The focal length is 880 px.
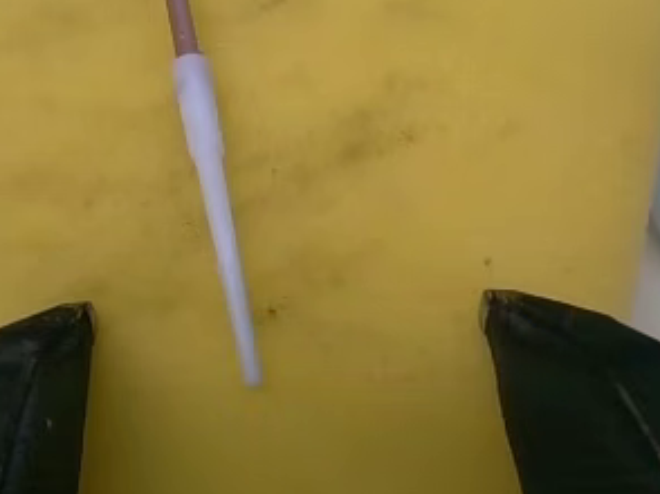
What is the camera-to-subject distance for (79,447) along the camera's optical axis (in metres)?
0.093

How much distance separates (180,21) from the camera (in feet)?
0.383

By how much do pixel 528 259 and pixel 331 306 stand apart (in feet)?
0.081

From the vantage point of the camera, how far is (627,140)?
0.117m

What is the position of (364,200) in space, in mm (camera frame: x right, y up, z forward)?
(4, 6, 109)

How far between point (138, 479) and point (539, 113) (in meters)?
0.067

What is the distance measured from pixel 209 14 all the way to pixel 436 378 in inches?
2.26

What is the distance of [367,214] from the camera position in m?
0.108

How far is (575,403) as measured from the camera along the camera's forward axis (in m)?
0.085

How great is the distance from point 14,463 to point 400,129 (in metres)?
0.065

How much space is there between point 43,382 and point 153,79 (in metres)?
0.049

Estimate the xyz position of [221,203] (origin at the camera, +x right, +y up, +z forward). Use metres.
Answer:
(-0.013, 0.005, 0.106)

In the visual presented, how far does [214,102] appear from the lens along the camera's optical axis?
0.369 ft

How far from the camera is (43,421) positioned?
2.99 inches

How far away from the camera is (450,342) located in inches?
4.12

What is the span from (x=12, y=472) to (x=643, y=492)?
0.160 ft

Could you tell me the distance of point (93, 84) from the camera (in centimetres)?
11.5

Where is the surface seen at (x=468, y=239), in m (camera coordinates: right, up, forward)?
(0.016, 0.001, 0.109)
